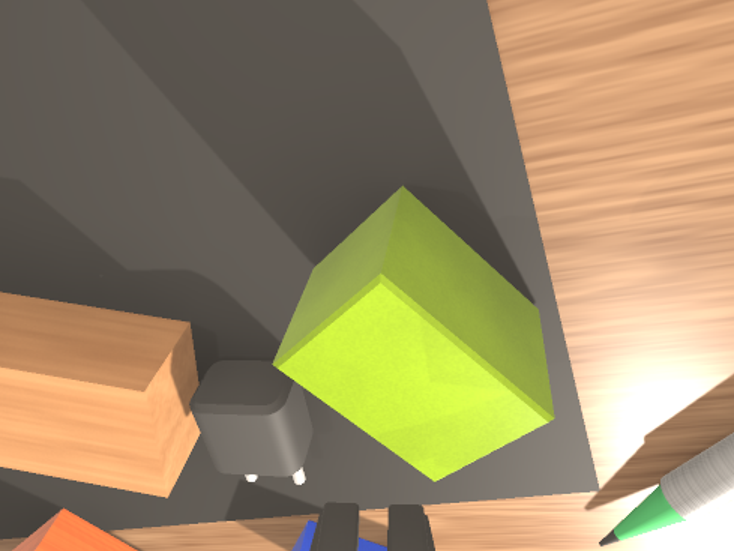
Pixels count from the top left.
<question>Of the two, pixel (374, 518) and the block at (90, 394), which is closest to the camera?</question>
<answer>block at (90, 394)</answer>
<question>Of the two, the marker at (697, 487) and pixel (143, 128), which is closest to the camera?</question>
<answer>pixel (143, 128)</answer>
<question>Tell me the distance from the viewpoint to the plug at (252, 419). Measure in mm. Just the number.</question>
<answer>178</answer>
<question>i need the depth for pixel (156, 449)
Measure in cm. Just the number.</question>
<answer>18.1</answer>
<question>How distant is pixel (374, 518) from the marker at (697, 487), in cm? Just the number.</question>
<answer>12.6</answer>
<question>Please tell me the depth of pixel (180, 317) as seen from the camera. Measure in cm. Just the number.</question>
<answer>19.2</answer>
